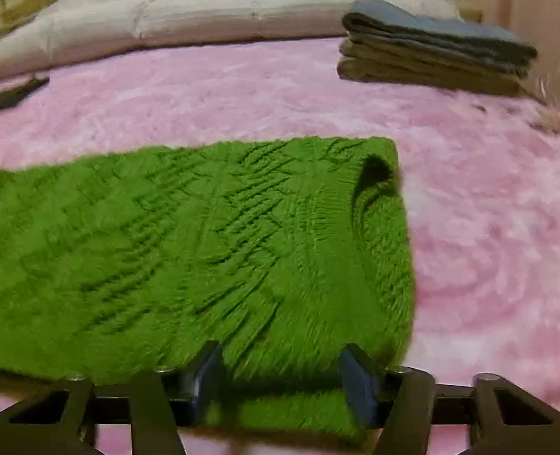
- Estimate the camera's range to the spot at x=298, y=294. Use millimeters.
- It's 190mm away.
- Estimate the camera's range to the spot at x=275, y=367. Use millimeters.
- It's 159mm away.
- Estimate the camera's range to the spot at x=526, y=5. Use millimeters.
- It's 1169mm away.
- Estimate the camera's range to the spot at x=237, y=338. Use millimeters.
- It's 171mm away.
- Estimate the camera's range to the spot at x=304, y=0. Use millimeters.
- It's 840mm away.
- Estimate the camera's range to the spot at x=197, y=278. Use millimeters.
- It's 208mm away.
